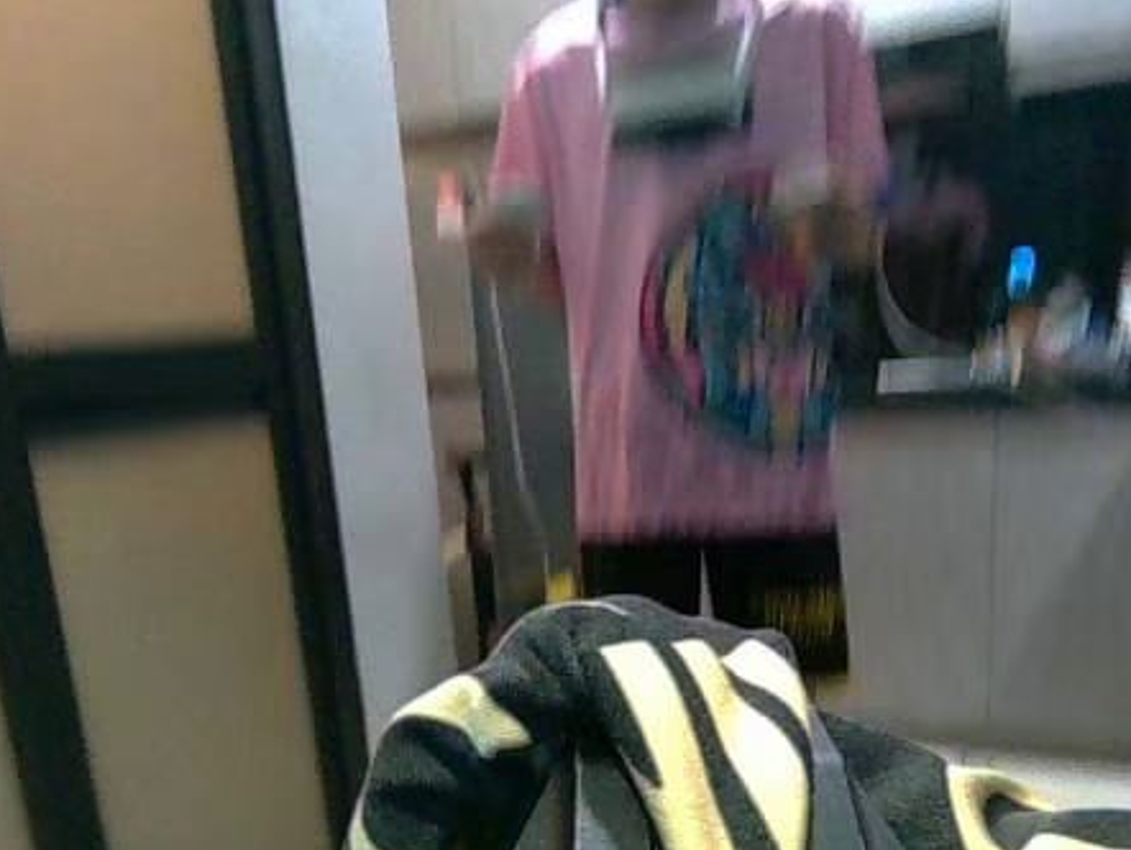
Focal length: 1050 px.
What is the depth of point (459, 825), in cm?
9.6
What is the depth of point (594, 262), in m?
1.290
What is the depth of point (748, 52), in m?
1.166
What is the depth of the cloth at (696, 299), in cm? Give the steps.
Physical size ≈ 59.4 cm
Opposite edges: (680, 17), (710, 536)
Apparent size = √((710 − 680)² + (536 − 17)²) = 520 px
Distance = focal length × physical size ÷ apparent size = 1050 × 59.4 ÷ 520 = 119.9 cm
